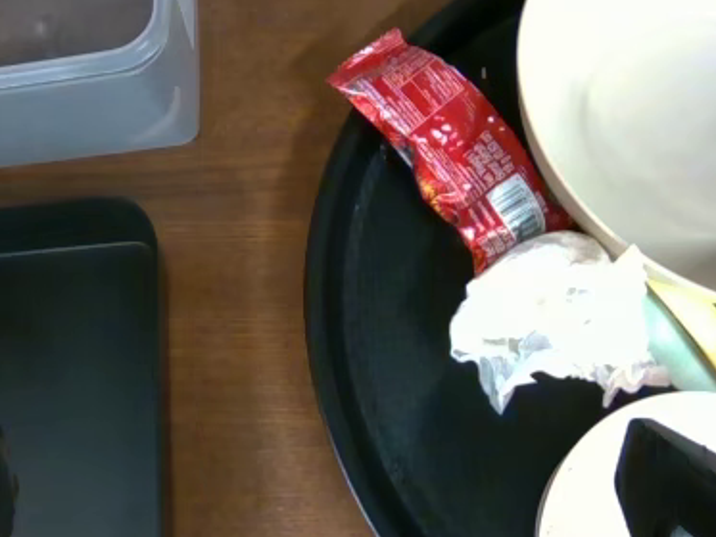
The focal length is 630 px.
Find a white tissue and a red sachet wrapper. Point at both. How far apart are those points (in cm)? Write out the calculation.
White tissue: pixel (546, 319), depth ~ 24.7 cm
Red sachet wrapper: pixel (405, 89), depth ~ 27.7 cm
Difference across the image ~ 11.1 cm
Depth difference = 27.7 - 24.7 = 3.0 cm
Total distance = sqrt(difference across the image**2 + depth difference**2) = sqrt(11.1**2 + 3.0**2) = 11.5 cm
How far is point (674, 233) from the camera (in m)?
0.281
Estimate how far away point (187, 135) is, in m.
0.308
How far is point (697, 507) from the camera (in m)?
0.076
